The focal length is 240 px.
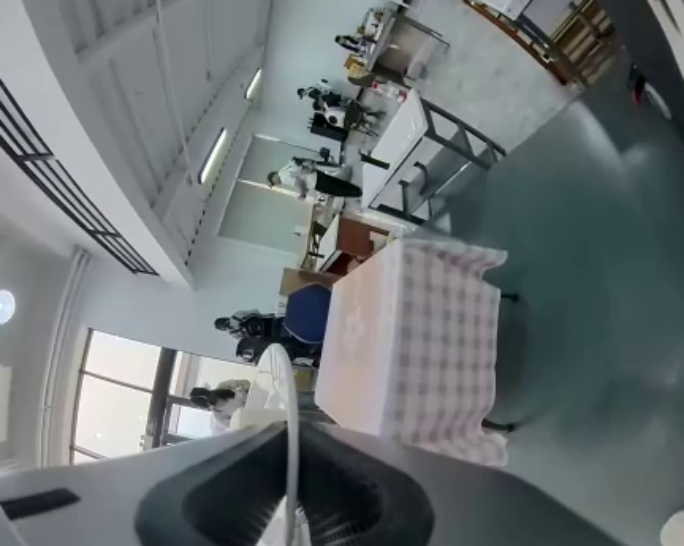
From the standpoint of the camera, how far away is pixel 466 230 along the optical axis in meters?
1.35

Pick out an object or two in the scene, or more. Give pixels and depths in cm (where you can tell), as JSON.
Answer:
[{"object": "table", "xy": [425, 347], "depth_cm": 64.4}, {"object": "plate", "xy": [282, 383]}]

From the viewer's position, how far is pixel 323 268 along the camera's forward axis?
2.62 meters

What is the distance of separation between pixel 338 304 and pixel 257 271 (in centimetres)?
370.2

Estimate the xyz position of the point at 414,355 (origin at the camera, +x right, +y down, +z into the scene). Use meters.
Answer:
(0.201, 0.218, 0.627)

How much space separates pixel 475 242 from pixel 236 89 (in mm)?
4969

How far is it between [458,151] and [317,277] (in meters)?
3.78

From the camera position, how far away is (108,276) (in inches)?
128.73

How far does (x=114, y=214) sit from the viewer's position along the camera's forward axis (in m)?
1.67

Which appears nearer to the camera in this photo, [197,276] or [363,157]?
[363,157]

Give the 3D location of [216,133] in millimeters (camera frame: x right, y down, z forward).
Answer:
(-2039, -2471, 3502)

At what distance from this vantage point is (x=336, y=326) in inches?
42.35

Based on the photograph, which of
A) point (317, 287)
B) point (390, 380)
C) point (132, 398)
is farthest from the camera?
point (132, 398)

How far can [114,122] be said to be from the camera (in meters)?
1.32

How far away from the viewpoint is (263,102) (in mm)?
5089

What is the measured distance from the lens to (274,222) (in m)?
5.00

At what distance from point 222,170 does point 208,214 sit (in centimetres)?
121.7

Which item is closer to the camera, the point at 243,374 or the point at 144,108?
the point at 144,108
